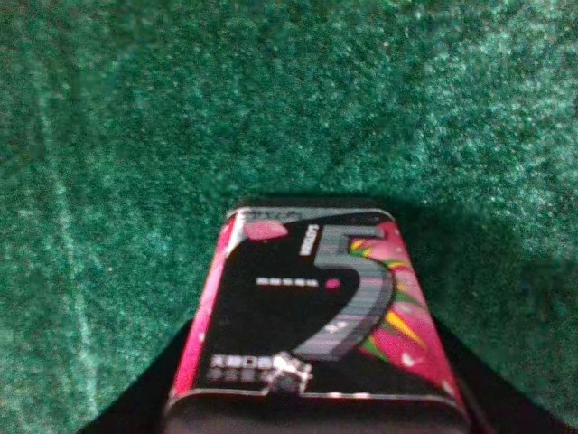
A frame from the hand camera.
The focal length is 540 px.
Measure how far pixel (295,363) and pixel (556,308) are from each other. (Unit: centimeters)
10
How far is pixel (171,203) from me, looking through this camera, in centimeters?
15
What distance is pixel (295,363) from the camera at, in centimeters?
8
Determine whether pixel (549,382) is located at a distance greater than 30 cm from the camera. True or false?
false
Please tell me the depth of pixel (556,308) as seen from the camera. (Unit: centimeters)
15
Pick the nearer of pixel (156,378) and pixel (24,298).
pixel (156,378)
